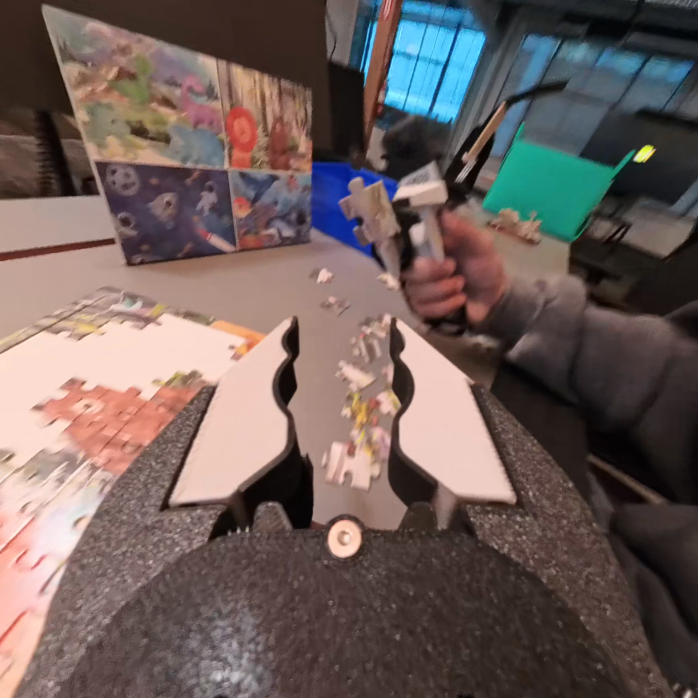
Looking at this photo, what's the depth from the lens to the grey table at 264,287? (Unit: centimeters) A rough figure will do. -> 40 centimeters
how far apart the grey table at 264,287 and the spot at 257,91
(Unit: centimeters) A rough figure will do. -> 26 centimeters
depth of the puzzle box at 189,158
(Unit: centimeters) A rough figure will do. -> 37 centimeters
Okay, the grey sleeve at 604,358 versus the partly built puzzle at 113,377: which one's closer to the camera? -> the partly built puzzle
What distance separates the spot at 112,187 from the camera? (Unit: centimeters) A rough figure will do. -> 32 centimeters
